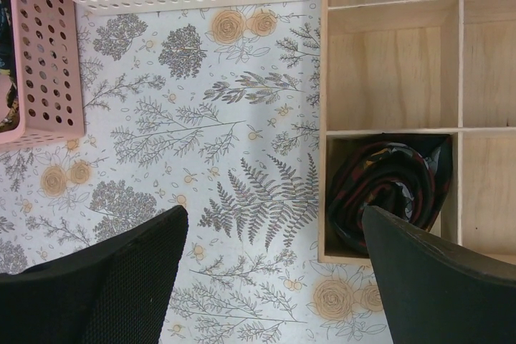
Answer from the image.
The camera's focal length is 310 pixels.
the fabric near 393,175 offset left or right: 0.090 m right
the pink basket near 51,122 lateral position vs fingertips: 0.242 m left
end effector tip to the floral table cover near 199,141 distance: 0.224 m
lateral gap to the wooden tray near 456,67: 0.149 m right
